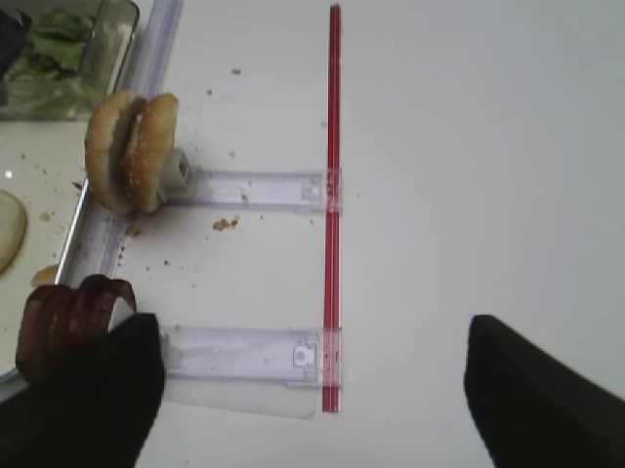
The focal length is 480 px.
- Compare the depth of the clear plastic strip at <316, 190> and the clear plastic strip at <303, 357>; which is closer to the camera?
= clear plastic strip at <303, 357>
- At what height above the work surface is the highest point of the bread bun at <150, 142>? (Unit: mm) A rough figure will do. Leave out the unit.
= 83
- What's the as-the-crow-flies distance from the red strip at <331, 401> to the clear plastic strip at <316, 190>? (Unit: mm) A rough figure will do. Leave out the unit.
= 160
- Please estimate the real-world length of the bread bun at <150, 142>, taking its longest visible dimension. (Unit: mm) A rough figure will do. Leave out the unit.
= 76
